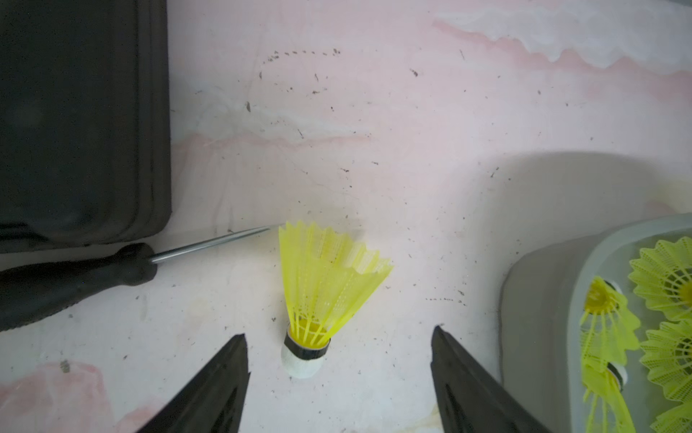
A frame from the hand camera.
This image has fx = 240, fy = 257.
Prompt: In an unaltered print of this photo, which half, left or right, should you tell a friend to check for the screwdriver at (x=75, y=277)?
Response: left

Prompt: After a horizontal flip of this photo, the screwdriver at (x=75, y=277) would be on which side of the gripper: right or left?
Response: right

